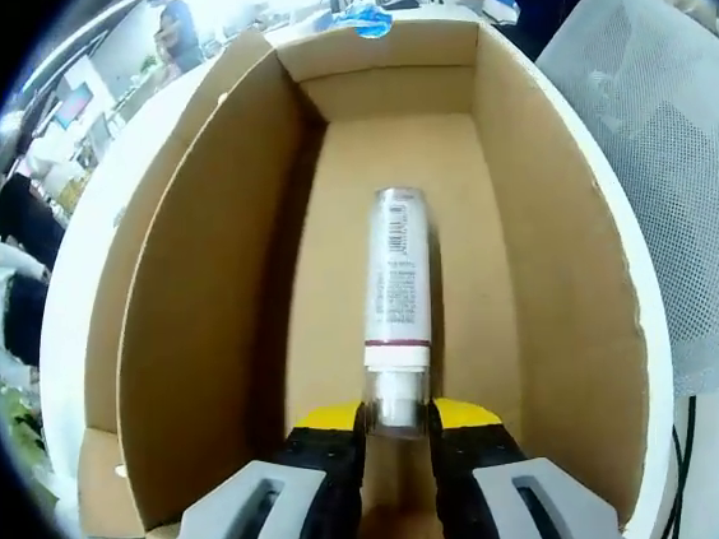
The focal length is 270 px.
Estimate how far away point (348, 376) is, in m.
0.13
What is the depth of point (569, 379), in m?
0.08
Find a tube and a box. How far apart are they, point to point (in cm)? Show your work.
Tube: pixel (397, 312), depth ~ 11.4 cm
Box: pixel (241, 338), depth ~ 12.1 cm
Difference across the image ~ 8.3 cm
Depth difference = 12.1 - 11.4 = 0.7 cm
Total distance = sqrt(difference across the image**2 + depth difference**2) = sqrt(8.3**2 + 0.7**2) = 8.3 cm
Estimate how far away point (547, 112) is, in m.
0.08
